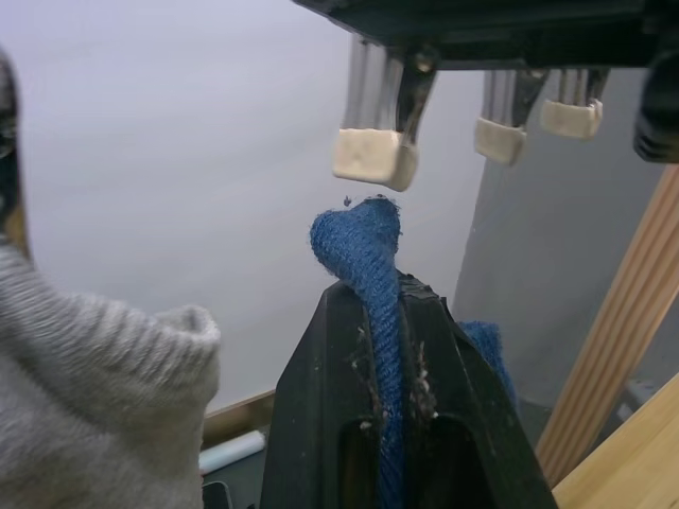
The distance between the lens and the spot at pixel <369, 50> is 4.1 in.
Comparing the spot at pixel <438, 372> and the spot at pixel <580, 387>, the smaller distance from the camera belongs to the spot at pixel <438, 372>.
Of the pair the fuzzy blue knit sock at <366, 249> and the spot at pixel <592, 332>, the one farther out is the spot at pixel <592, 332>.
